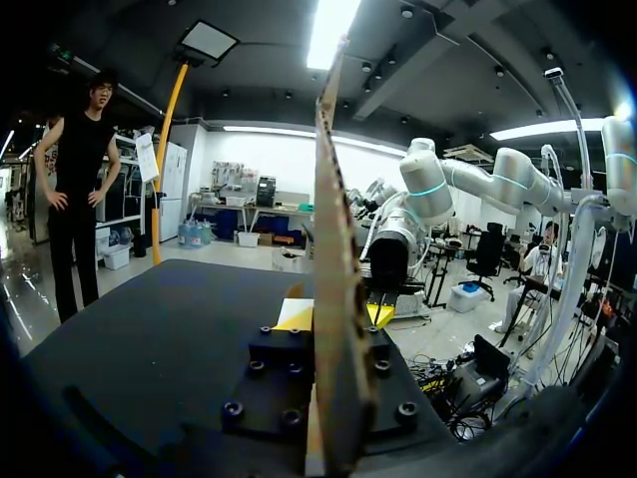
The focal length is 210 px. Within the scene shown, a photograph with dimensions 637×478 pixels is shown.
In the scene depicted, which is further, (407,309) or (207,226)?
(207,226)

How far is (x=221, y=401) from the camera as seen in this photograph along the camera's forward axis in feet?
0.62

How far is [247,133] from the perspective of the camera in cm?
435.8

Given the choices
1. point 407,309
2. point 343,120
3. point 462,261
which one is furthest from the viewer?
point 462,261

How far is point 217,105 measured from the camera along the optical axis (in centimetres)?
371.3

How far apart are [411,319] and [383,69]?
3.36 metres

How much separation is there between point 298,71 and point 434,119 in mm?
3148

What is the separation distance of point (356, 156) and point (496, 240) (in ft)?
11.68

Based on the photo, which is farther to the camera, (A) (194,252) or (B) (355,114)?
(B) (355,114)

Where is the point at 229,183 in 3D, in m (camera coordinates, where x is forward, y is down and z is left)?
(4.425, -1.276, 2.058)

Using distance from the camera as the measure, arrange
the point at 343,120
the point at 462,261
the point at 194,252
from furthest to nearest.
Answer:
the point at 462,261 > the point at 343,120 > the point at 194,252

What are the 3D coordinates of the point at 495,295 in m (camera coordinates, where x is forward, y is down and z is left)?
(2.359, 0.927, -2.787)

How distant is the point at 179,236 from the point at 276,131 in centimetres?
313.4

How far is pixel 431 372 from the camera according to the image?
104.9cm

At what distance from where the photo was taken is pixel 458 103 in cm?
267.6

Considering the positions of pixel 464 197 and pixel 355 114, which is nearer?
pixel 355 114

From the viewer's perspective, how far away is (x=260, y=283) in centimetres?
59.2

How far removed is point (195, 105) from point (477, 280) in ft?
22.79

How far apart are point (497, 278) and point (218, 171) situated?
22.012 feet

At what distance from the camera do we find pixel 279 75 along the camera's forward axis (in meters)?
2.95

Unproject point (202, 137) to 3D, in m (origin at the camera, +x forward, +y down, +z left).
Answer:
(4.026, -2.395, 2.771)

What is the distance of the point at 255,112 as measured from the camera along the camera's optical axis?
12.753 feet

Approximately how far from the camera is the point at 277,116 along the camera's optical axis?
3974 millimetres
